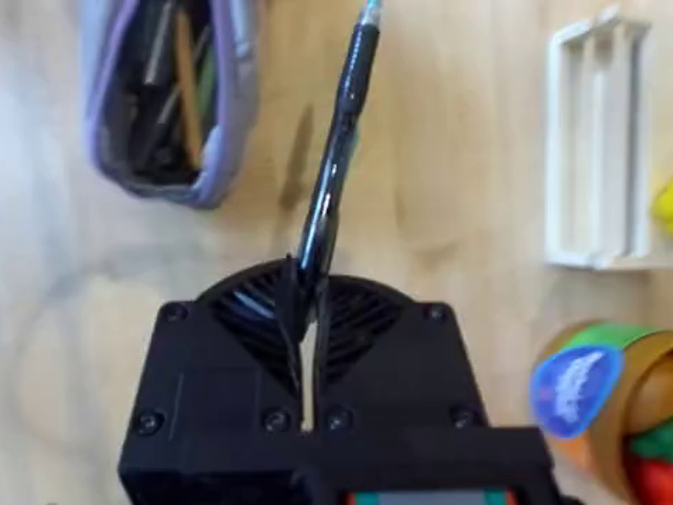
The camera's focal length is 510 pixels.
the point at <98, 103> camera distance (inches) = 10.0
estimated depth of the point at <603, 470> (inches) = 13.9
the point at <240, 143> distance from lens (inches) = 10.8
camera depth of the point at <150, 65> (inches) = 11.4
